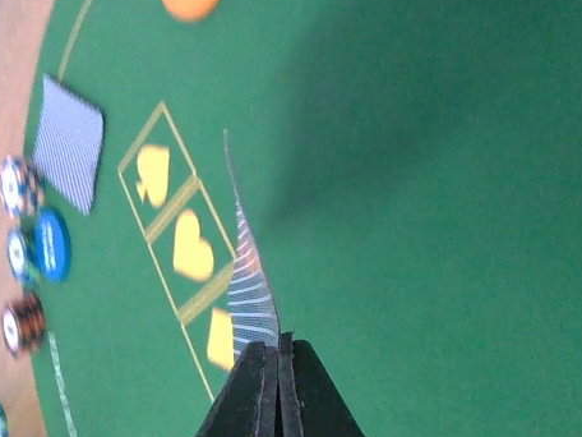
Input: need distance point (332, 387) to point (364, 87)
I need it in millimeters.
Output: Around 113 millimeters
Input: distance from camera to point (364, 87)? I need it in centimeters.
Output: Around 16.2 centimeters
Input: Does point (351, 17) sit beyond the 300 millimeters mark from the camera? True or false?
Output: False
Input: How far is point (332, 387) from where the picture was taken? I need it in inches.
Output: Around 2.9 inches
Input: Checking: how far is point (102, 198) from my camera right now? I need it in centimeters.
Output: Around 28.4 centimeters
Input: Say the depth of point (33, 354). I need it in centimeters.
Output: Around 37.6 centimeters
